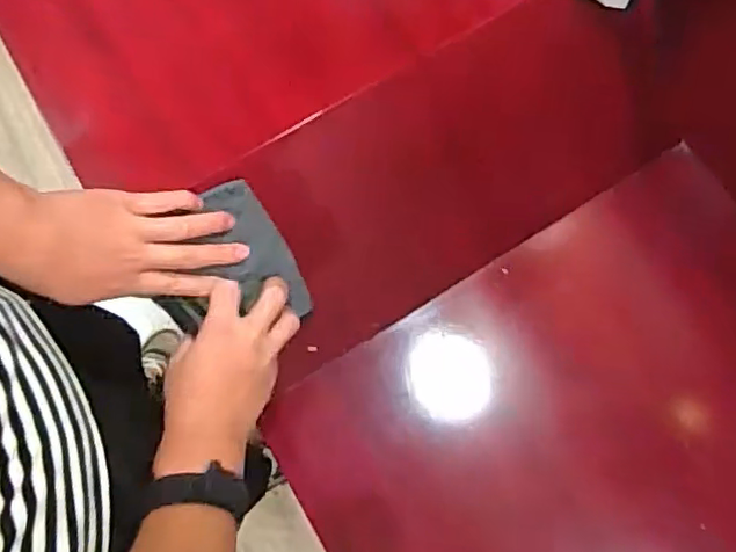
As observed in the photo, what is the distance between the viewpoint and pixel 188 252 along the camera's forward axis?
0.501 meters

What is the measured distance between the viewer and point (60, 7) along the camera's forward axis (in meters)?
1.178

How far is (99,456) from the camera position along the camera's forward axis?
0.431 metres

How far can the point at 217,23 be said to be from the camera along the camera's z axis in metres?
1.191

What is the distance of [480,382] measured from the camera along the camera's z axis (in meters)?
2.157

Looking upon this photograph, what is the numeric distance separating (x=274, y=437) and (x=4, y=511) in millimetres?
281

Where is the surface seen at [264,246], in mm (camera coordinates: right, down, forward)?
(-79, -25, 533)

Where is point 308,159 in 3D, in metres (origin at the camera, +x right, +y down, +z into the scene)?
(-0.057, -0.118, 0.665)

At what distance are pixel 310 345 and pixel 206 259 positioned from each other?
0.144m

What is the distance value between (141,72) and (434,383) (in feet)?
4.616

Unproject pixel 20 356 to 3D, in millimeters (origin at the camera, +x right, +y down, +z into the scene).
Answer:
(-195, 44, 399)

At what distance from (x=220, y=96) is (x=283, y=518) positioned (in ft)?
2.439

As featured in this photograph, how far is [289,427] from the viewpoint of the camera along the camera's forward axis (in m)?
0.631

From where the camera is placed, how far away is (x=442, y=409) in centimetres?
220.5

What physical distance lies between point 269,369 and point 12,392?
0.174m

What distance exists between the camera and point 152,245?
486mm

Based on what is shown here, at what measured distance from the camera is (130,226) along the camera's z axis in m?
0.476

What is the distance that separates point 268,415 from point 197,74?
2.700 ft
